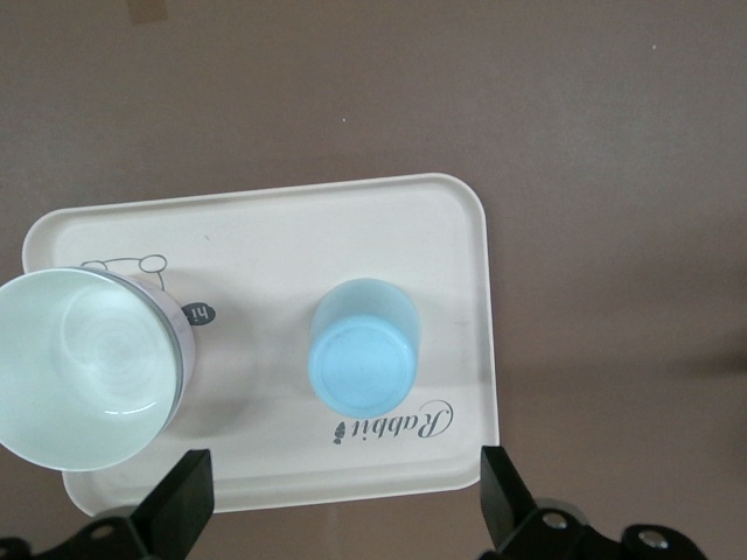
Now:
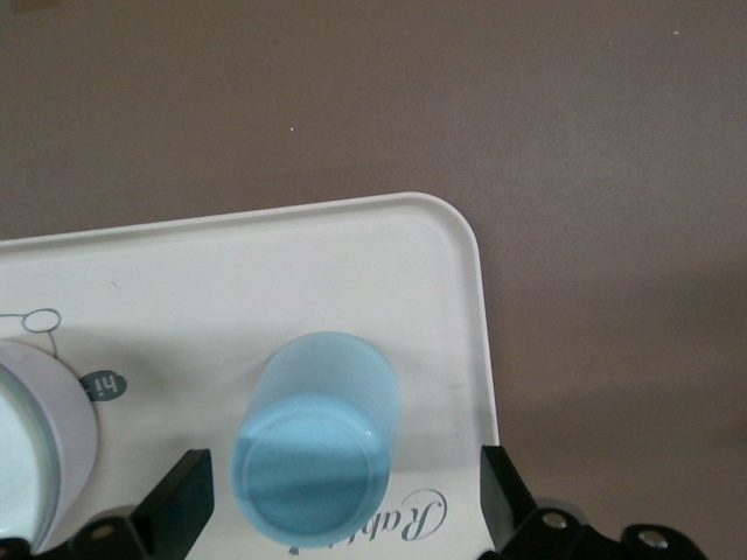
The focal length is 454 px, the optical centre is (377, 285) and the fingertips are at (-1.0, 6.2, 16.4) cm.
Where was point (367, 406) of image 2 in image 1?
[401, 326]
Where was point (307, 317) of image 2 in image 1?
[352, 267]
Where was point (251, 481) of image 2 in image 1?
[323, 370]
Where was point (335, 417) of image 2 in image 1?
[381, 330]
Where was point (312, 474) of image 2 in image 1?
[364, 368]
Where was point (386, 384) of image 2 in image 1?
[412, 317]
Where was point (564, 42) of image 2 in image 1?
[562, 53]
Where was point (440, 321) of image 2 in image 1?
[454, 273]
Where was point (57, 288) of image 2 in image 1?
[164, 239]
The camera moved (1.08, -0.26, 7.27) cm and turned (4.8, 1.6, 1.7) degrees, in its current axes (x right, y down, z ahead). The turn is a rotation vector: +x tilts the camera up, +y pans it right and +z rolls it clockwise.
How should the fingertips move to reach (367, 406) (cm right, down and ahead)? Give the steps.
Same point in image 1: (401, 326)
Lens distortion: small
With the camera's turn undone = (401, 326) rotated by (-4.8, -1.6, -1.7) degrees = (390, 364)
Disparity in y = 364 − 406 = -42 px
Pixels from centre = 364 − 285 = 79 px
Depth = (focal length × move down − pixels from centre × move ahead) / disparity = (454 × (-0.26) − 79 × 7.27) / (-42) = (-118.04 − 574.33) / (-42) = -692.37 / (-42) = 16.5 cm
Right of the camera = (x − centre x) × depth / focal length = (367 − 377) × 16.5 / 454 = -0.4 cm
Down from the camera = (y − centre y) × depth / focal length = (406 − 285) × 16.5 / 454 = 4.4 cm
Offset = (right, down, depth) − fingertips = (-0.4, 4.4, 16.5) − (-1.0, 6.2, 16.4) = (0.6, -1.8, 0.1) cm
Between the fingers? maybe
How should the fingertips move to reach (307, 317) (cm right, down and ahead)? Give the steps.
Same point in image 1: (352, 267)
Lens distortion: small
With the camera's turn undone = (352, 267) rotated by (-4.8, -1.6, -1.7) degrees = (339, 306)
Disparity in x = 339 − 307 = 32 px
Pixels from centre = 339 − 377 = -38 px
Depth = (focal length × move right − pixels from centre × move ahead) / disparity = (454 × 1.08 − (-38) × 7.27) / 32 = (490.32 − (-276.26)) / 32 = 766.58 / 32 = 24.0 cm
Right of the camera = (x − centre x) × depth / focal length = (307 − 377) × 24.0 / 454 = -3.7 cm
Down from the camera = (y − centre y) × depth / focal length = (317 − 285) × 24.0 / 454 = 1.7 cm
Offset = (right, down, depth) − fingertips = (-3.7, 1.7, 24.0) − (-1.0, 6.2, 16.4) = (-2.7, -4.5, 7.6) cm
Between the fingers? no
